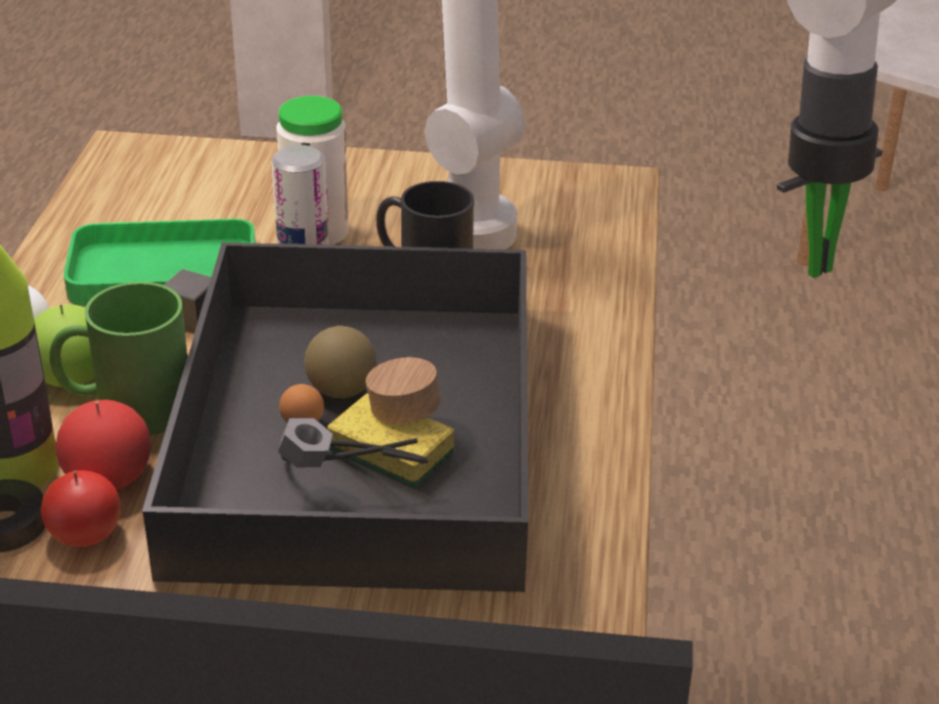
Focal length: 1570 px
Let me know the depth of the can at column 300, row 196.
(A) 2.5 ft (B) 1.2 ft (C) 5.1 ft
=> C
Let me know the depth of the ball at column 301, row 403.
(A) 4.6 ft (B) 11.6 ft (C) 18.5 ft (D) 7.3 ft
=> A
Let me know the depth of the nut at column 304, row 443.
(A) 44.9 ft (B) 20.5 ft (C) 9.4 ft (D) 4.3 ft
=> D
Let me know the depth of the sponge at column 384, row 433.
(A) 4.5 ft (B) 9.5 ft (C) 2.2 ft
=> A
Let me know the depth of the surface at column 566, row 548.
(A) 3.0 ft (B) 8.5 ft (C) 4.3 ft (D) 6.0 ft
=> C
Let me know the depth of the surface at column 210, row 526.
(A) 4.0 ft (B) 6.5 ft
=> A
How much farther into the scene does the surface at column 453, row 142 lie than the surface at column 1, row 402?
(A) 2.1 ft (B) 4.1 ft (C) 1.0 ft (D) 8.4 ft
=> C
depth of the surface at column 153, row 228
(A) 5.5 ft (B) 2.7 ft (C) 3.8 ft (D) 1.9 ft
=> A
